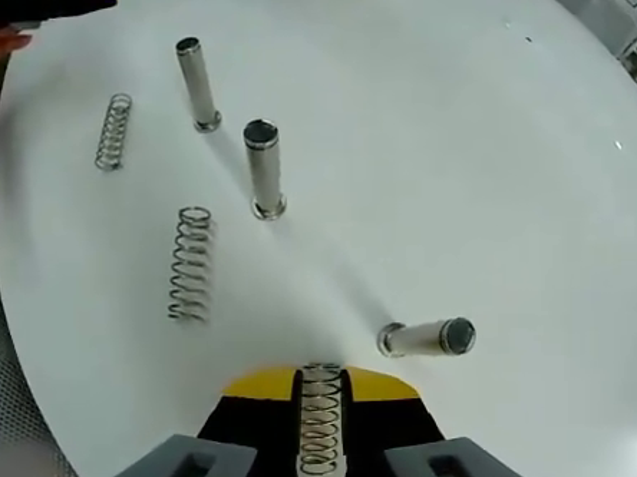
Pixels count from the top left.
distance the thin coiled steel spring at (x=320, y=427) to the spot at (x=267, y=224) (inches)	3.9
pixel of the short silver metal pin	(x=421, y=337)
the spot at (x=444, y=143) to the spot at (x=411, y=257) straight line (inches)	3.2
